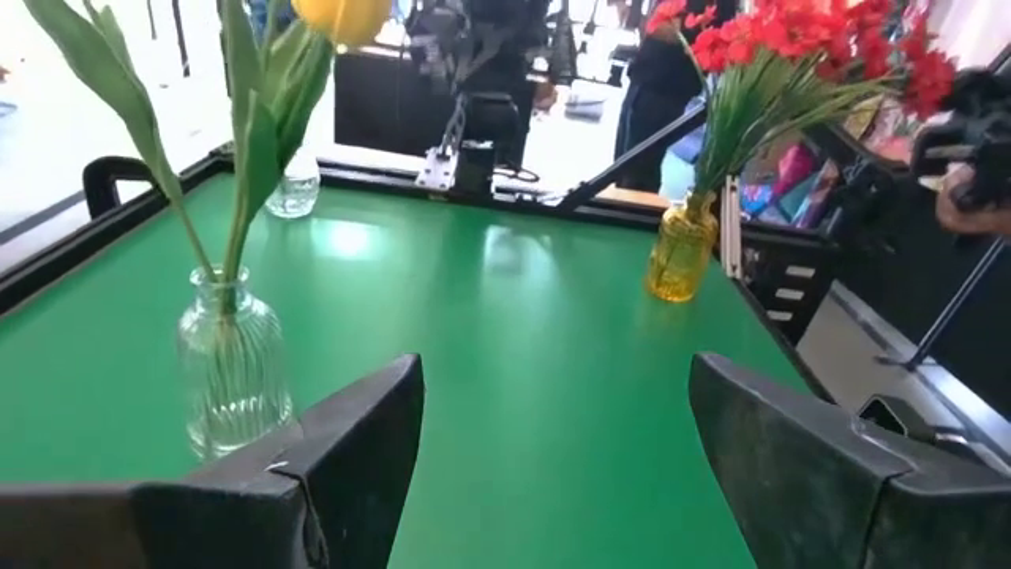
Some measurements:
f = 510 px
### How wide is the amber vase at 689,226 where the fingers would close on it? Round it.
approx. 6 cm

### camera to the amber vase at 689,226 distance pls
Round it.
approx. 58 cm

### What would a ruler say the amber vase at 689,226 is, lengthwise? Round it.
approx. 13 cm

